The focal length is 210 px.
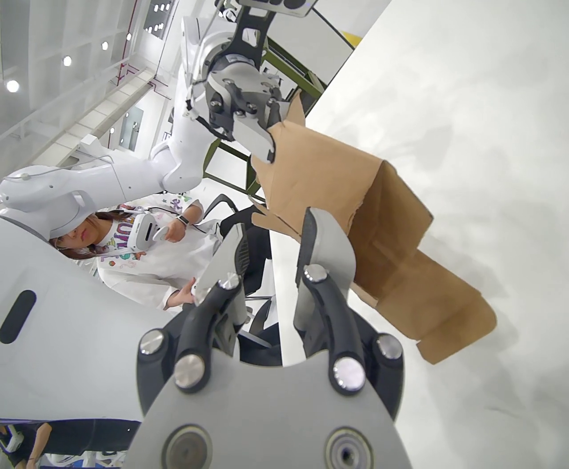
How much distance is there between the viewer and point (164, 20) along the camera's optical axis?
4.617 m

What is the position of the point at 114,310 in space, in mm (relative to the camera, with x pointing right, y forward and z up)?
(-292, 364, -161)

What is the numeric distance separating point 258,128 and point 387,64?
353 millimetres

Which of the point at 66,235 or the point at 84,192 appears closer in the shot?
the point at 84,192

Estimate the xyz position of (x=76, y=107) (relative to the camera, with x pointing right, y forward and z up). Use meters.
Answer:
(-4.482, 4.418, 2.519)

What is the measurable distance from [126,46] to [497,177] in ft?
24.512

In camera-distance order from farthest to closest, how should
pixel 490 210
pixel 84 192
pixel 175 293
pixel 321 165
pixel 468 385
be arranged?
pixel 175 293 → pixel 84 192 → pixel 490 210 → pixel 468 385 → pixel 321 165

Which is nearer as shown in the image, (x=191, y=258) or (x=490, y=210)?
(x=490, y=210)

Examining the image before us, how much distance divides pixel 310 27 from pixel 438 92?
1.304m

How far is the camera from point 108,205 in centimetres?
44.5

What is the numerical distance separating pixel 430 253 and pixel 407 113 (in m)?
0.214

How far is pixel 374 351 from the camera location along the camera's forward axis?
0.216ft

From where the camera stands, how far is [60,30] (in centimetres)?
324.5

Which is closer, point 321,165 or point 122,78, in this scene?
point 321,165

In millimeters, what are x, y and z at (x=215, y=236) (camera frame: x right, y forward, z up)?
(-266, 908, -67)

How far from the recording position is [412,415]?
0.194 m

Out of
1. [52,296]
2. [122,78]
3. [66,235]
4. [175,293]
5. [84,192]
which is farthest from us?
[122,78]

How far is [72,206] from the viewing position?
40.1cm

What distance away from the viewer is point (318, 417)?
50 millimetres

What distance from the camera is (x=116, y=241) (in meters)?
0.769

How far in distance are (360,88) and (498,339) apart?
447 mm

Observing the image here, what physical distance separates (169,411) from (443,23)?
0.504 meters

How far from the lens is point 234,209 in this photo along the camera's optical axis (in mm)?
1023
